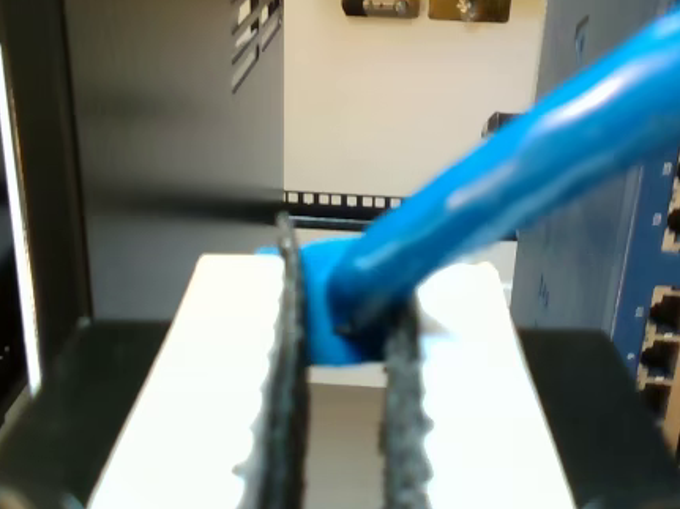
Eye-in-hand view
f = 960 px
Q: what depth is the point at column 516, row 274 at
A: 49 cm
Q: what depth is the point at column 347, row 92 at
A: 292 cm
Q: what depth is the point at column 220, row 243 at
A: 46 cm
Q: what depth is the point at column 108, row 92 at
A: 29 cm
Q: what depth is the point at column 275, row 21 at
A: 58 cm
Q: what depth is the point at column 556, row 30 at
A: 42 cm
Q: What's the depth of the point at column 584, row 54 in this frame?
A: 36 cm
Q: Between the point at column 584, row 54 and the point at column 108, row 92, how far is it?
A: 17 cm
